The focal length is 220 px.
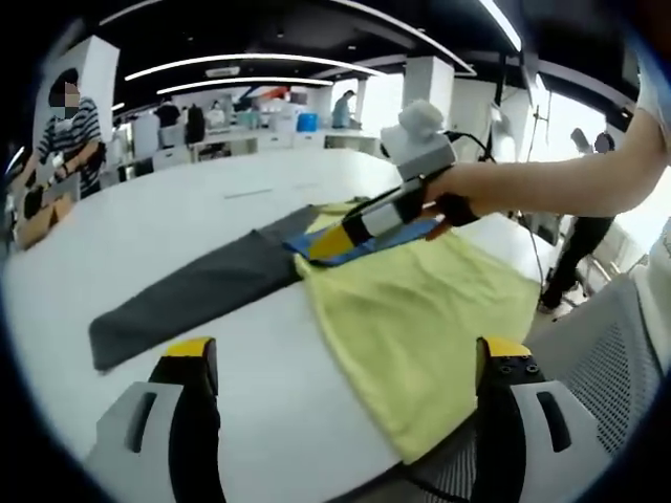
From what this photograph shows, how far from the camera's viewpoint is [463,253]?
1.187 ft

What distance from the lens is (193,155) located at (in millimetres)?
1779

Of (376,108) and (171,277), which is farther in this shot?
(376,108)

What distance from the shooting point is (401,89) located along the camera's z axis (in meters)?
4.032

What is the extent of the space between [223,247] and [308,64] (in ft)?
20.438

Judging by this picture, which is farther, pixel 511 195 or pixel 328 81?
pixel 328 81

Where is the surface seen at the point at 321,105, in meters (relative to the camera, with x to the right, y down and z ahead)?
(-0.672, -4.119, 5.515)

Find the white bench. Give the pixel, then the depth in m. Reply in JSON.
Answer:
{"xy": [190, 211], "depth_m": 0.412}

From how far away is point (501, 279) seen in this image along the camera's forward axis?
0.990ft

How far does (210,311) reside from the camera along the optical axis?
0.203 meters

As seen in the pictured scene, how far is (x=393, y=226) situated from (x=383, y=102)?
562.4 cm

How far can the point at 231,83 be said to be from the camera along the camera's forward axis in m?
4.091

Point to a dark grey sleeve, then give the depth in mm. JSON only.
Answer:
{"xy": [190, 293], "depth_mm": 218}

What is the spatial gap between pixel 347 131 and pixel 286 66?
366.2 cm

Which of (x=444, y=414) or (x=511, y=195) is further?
(x=511, y=195)

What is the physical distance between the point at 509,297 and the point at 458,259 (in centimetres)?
11.2

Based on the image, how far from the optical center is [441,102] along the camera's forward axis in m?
3.268

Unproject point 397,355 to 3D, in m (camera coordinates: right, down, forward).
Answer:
(0.051, 0.104, 0.189)

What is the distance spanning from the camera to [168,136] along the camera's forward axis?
1.525 meters
